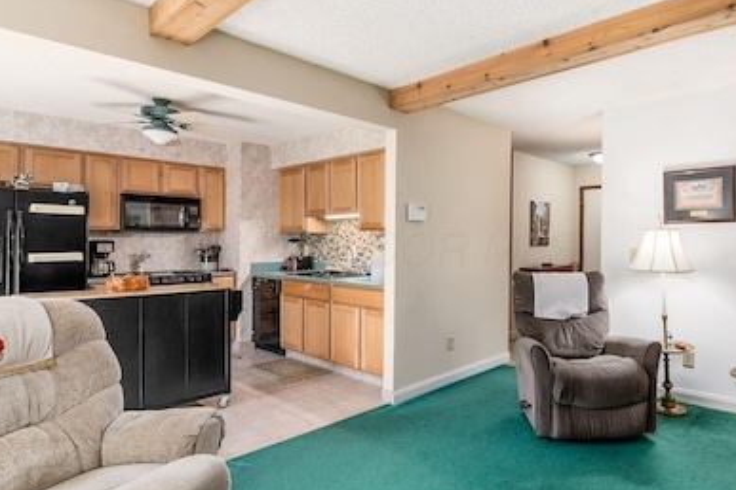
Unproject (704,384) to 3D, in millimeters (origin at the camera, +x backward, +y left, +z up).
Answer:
(-3255, -2604, -1081)

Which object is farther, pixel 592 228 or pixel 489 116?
pixel 592 228

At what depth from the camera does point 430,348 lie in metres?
4.07

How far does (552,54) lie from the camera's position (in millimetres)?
2601

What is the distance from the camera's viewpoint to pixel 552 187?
6.10 meters

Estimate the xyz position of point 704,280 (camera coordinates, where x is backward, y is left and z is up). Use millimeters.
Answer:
(-3255, -2600, -271)

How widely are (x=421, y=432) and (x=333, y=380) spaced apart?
1.53 metres

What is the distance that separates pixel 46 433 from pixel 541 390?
2.38 meters

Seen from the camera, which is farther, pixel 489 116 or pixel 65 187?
pixel 65 187

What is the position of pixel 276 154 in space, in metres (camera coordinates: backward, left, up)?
(-6.19, 1.03, 1.11)

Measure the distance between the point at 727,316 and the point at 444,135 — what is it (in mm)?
2691

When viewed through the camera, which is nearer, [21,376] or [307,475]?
[21,376]

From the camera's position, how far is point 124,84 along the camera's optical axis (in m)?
4.06

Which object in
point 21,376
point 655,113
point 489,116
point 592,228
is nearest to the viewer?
point 21,376

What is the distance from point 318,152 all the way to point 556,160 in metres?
3.15

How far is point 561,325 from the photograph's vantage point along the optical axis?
325 centimetres

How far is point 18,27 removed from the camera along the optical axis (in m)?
2.38

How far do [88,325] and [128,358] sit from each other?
1.36 m

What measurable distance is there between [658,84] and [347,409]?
11.1 feet

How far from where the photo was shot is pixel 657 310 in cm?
353

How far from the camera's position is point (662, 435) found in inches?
110

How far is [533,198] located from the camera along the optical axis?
584cm

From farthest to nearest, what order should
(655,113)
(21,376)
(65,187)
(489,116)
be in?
(65,187) > (489,116) > (655,113) > (21,376)
